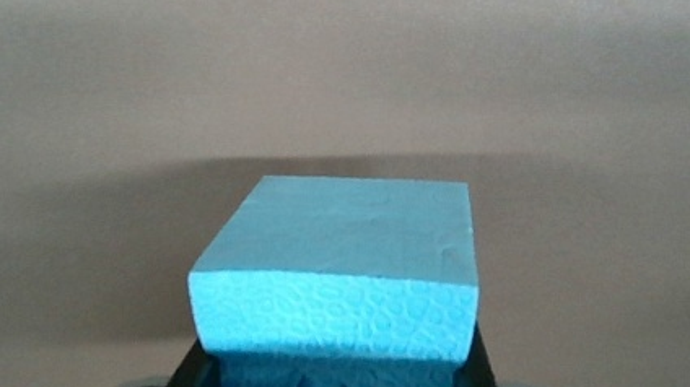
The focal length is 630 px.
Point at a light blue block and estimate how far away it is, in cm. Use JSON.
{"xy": [336, 286], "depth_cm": 12.9}
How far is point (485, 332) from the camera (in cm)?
26.5
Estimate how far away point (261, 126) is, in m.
0.227
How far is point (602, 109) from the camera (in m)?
0.250
